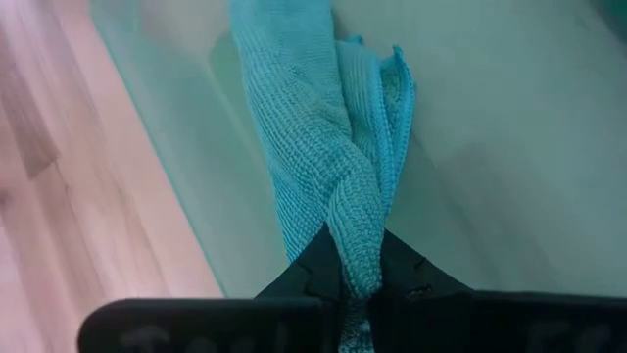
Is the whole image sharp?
No, the background is blurry.
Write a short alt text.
A black gripper holds a bunched teal cloth above a pale surface.
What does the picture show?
A close view of a teal textured cloth pinched in a black gripper, with a pale greenish surface and a wood-look floor behind it.
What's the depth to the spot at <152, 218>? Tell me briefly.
Estimated at 0.210 meters.
